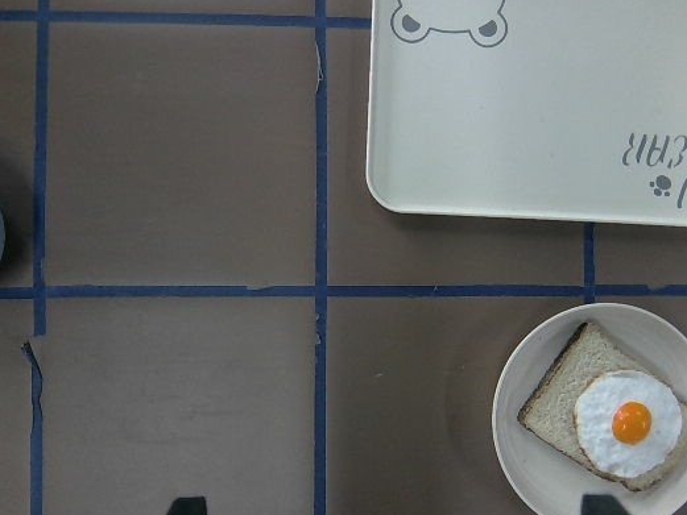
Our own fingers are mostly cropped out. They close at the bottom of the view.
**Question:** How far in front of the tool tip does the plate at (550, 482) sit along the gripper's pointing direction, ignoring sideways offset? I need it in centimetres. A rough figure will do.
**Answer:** about 36 centimetres

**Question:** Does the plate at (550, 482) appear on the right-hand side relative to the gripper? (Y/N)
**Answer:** Y

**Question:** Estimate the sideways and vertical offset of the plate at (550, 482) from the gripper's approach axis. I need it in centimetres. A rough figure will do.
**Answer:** right by 17 centimetres / down by 15 centimetres

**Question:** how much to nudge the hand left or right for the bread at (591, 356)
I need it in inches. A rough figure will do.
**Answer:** right by 8 inches

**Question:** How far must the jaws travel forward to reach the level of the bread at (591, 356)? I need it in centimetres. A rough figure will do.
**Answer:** about 36 centimetres

